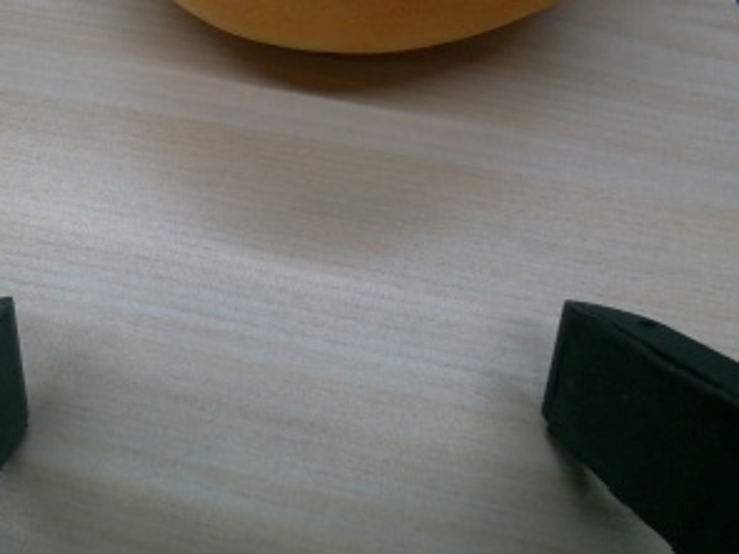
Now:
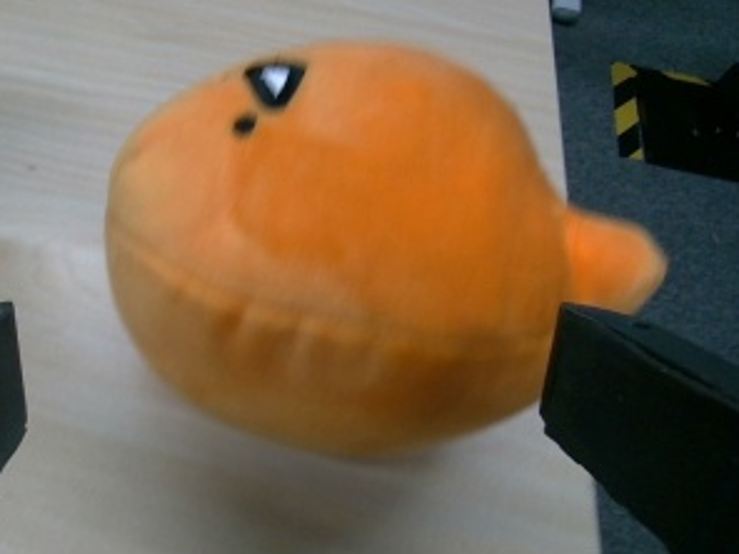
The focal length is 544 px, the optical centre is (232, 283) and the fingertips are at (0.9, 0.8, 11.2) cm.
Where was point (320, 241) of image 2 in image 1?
out of view
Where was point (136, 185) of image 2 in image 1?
out of view
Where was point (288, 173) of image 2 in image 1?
out of view
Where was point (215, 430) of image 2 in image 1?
[205, 79]
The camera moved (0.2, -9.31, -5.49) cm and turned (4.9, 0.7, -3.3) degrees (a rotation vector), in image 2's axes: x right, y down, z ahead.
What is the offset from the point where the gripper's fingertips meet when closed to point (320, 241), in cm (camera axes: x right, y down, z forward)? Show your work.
Match in image 1: out of view, so can't triangulate
Depth by eye ≈ 11.5 cm
Right of the camera = (x - centre x) * depth / focal length = (320 - 232) * 11.5 / 544 = 1.9 cm
Down from the camera = (y - centre y) * depth / focal length = (241 - 283) * 11.5 / 544 = -0.9 cm
From the fingertips = (right, down, depth) - fingertips = (1.9, -0.9, 11.5) - (0.9, 0.8, 11.2) = (1.0, -1.7, 0.3) cm
If I closed now, would that point be between the fingertips? maybe
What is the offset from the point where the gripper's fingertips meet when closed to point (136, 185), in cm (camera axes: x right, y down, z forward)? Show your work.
Match in image 1: out of view, so can't triangulate
Depth by eye ≈ 13.4 cm
Right of the camera = (x - centre x) * depth / focal length = (136 - 232) * 13.4 / 544 = -2.4 cm
Down from the camera = (y - centre y) * depth / focal length = (185 - 283) * 13.4 / 544 = -2.4 cm
From the fingertips = (right, down, depth) - fingertips = (-2.4, -2.4, 13.4) - (0.9, 0.8, 11.2) = (-3.3, -3.2, 2.2) cm
If I closed now, would that point be between the fingertips? no
